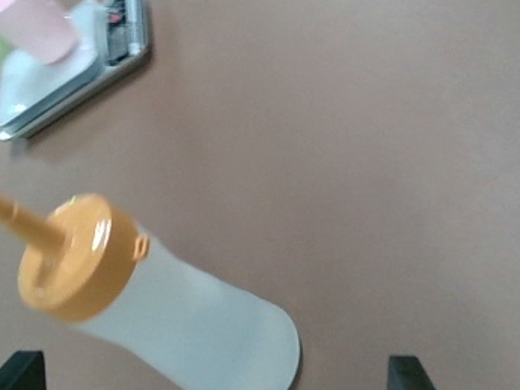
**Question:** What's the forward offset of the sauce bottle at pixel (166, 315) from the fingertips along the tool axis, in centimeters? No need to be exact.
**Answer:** 9cm

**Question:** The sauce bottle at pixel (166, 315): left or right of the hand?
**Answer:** Left

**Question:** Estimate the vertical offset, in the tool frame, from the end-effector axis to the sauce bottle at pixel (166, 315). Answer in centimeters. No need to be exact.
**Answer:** Down by 2cm

